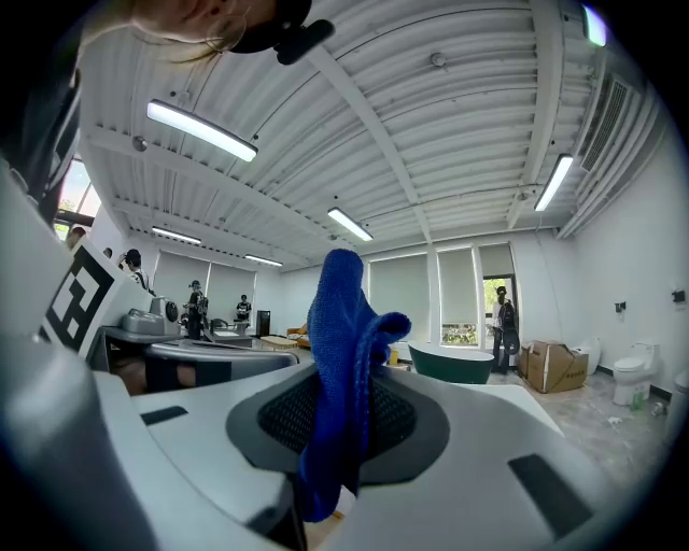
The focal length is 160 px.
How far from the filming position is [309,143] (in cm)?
146.7

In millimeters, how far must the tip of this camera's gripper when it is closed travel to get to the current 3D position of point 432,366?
2369

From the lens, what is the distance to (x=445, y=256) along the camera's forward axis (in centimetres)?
332.1

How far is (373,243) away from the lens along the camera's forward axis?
4.035 metres

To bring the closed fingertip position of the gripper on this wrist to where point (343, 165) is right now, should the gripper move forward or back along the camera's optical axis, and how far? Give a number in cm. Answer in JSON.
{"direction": "forward", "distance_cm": 166.9}

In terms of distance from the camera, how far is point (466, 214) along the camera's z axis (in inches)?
97.23

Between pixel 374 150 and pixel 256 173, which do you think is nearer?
pixel 374 150

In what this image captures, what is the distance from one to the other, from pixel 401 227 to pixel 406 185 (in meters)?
1.424

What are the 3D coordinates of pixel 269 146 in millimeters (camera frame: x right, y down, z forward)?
(-803, -1589, 1458)

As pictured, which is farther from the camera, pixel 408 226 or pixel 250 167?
pixel 408 226

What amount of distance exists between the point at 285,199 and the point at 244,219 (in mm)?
1182

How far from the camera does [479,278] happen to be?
111.79 inches

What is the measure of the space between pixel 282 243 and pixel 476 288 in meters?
4.771

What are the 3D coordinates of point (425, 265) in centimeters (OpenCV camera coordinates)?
(200.9, -47.2, 355.9)

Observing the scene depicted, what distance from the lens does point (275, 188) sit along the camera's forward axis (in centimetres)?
216.4

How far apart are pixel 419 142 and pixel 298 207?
204.8cm

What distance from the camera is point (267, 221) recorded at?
306.7 cm

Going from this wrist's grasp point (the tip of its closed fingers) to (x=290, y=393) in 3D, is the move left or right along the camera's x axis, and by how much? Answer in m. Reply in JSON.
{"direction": "left", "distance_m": 0.018}

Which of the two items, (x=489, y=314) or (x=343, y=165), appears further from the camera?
(x=489, y=314)

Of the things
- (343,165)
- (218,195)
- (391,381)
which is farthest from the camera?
(218,195)

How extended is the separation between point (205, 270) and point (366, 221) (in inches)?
187.99

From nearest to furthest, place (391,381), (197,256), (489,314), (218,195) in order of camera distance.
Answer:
(391,381), (218,195), (489,314), (197,256)

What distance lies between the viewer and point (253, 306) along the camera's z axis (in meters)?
4.930

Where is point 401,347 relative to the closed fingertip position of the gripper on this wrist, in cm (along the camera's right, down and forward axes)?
(141.9, 137.2, 342.2)

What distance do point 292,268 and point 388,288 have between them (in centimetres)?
315.2

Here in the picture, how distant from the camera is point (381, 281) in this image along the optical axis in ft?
13.445

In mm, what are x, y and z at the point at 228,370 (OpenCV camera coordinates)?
(-66, 51, 80)
